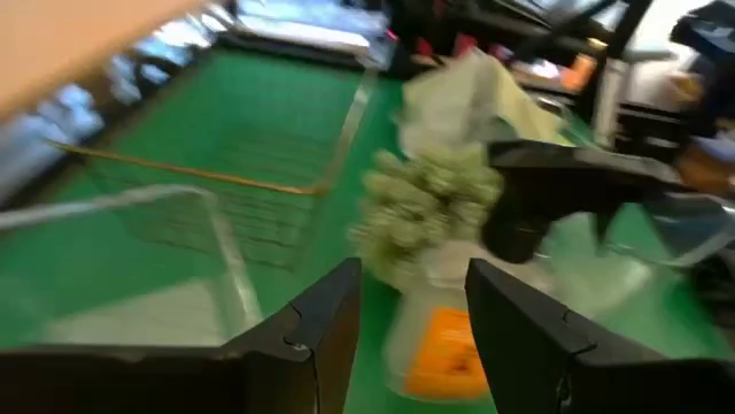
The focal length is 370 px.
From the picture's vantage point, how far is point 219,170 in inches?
18.04

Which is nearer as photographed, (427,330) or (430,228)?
(427,330)

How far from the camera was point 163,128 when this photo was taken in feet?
1.655

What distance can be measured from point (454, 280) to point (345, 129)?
400 millimetres

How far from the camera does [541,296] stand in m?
0.080

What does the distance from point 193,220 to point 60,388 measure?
392mm

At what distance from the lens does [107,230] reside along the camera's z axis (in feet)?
1.209

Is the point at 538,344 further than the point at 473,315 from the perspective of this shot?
No

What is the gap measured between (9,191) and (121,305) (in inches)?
7.94

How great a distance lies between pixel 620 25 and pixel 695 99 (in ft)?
0.854

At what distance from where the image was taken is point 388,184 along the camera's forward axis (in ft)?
0.987

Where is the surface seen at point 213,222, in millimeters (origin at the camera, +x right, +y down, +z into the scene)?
(-170, 13, 398)

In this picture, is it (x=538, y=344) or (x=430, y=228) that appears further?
(x=430, y=228)

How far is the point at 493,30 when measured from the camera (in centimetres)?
92.8

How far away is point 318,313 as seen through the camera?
0.071 metres

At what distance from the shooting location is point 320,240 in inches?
15.73

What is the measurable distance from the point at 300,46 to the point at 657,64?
4.433ft

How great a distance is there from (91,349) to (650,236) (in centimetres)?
59.9

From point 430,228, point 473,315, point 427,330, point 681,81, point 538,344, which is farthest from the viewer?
point 681,81

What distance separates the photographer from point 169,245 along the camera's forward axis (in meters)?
0.368

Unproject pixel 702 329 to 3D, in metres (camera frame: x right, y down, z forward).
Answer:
(0.349, 0.125, 0.388)

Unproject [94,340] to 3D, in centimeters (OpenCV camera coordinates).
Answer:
(-22.1, 10.4, 29.4)

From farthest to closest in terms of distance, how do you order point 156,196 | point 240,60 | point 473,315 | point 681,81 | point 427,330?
point 681,81 → point 240,60 → point 156,196 → point 427,330 → point 473,315
